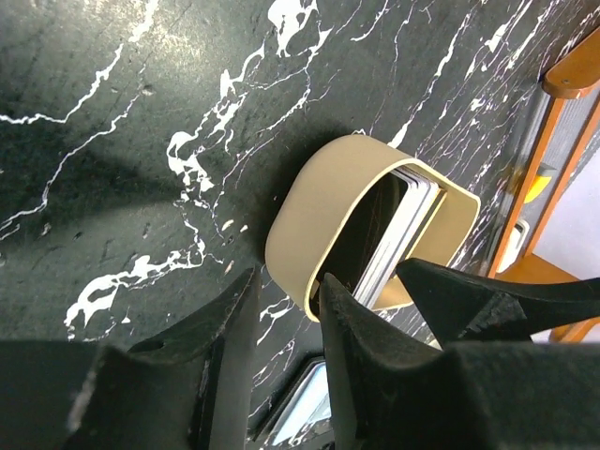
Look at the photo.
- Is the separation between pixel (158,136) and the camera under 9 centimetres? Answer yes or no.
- no
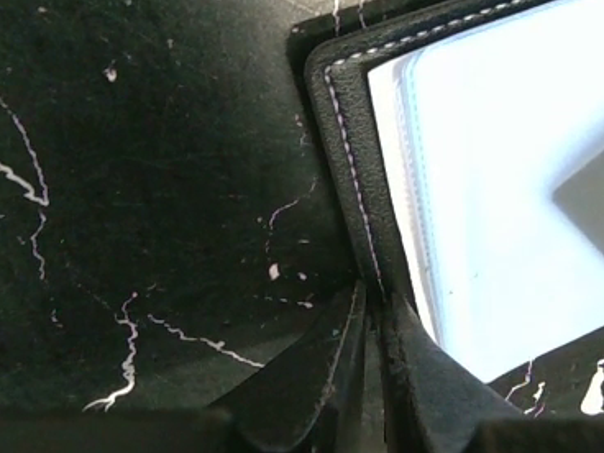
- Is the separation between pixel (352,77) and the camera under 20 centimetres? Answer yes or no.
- yes
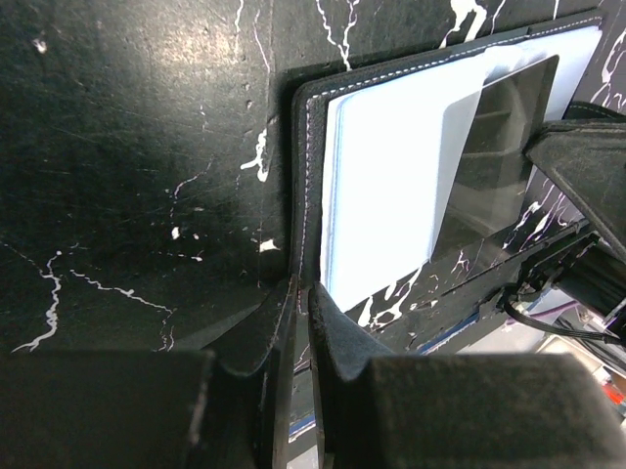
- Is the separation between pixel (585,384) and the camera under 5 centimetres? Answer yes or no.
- yes
